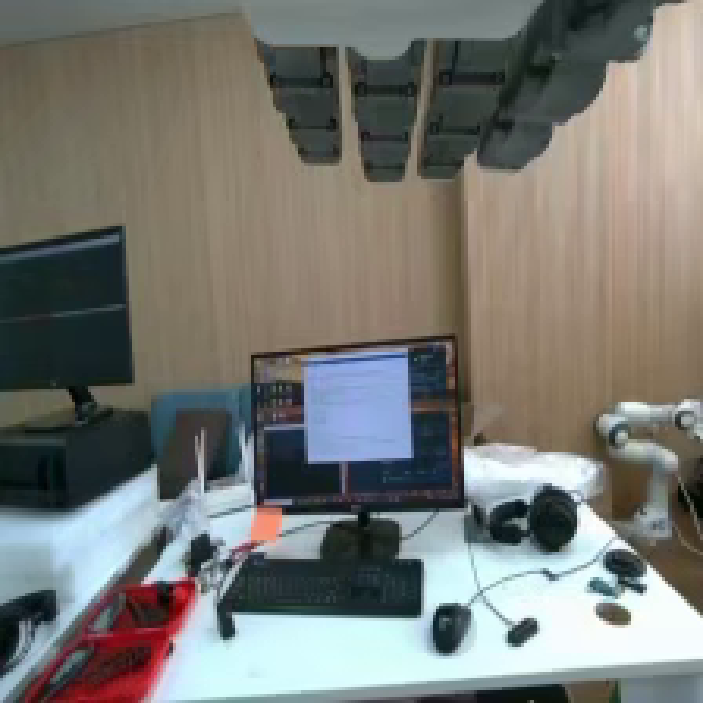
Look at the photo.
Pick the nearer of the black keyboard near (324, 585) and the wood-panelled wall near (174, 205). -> Between the black keyboard near (324, 585) and the wood-panelled wall near (174, 205), the lens is nearest to the black keyboard.
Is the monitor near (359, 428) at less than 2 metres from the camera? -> yes
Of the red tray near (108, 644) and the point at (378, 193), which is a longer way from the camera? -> Comparing the point at (378, 193) and the red tray near (108, 644), the more distant object is the point at (378, 193).
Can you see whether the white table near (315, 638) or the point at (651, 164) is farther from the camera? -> In terms of distance to the camera, between the white table near (315, 638) and the point at (651, 164) the larger belongs to the point at (651, 164).
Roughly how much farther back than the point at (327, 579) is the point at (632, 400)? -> From the camera, the point at (632, 400) is more distant than the point at (327, 579) by 1.54 metres.
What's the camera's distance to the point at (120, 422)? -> The point at (120, 422) sits 1.22 metres from the camera.
